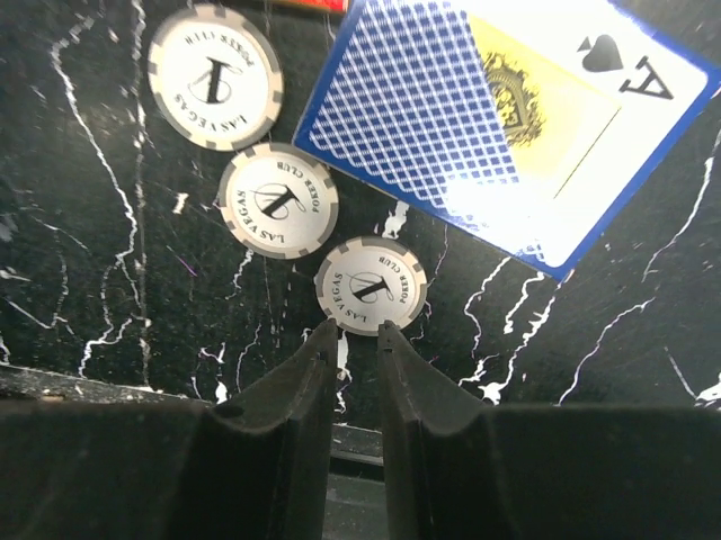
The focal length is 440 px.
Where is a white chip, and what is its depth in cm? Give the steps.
Location: (276, 196)
Edges: (223, 173), (333, 228)
Apparent span = sqrt((333 - 223)^2 + (228 - 173)^2) = 123 px
True span ≈ 4.0 cm
Depth = focal length * true span / apparent span = 440 * 4.0 / 123 = 14.3 cm
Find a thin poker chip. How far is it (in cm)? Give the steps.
Location: (214, 68)
Edges: (158, 106), (272, 49)
Apparent span = sqrt((272 - 158)^2 + (106 - 49)^2) = 127 px
True span ≈ 3.9 cm
Depth = focal length * true span / apparent span = 440 * 3.9 / 127 = 13.5 cm
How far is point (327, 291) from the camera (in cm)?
16.3
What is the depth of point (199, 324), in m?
0.17
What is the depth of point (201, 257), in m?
0.16
